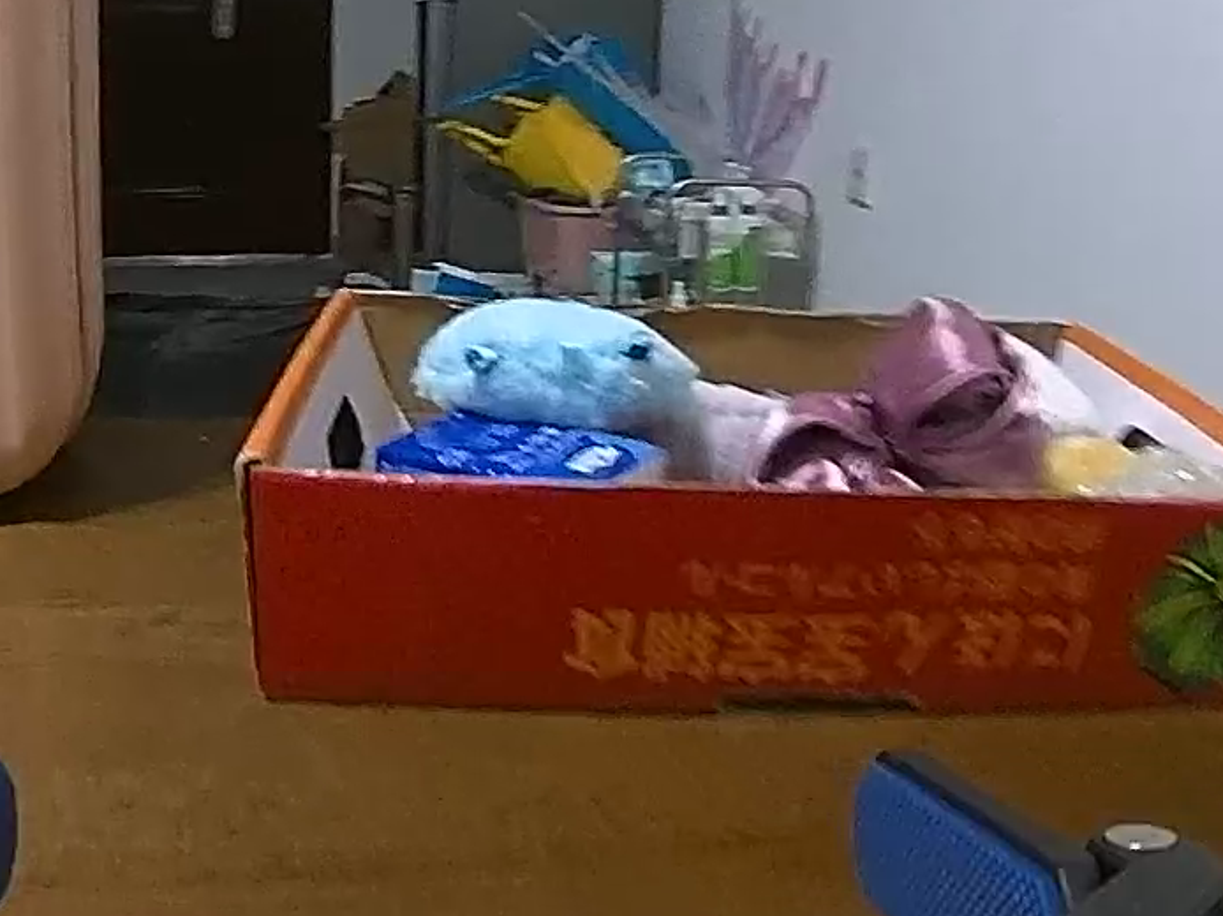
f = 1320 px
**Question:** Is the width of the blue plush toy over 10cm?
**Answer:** no

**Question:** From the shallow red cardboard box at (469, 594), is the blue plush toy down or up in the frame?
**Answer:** up

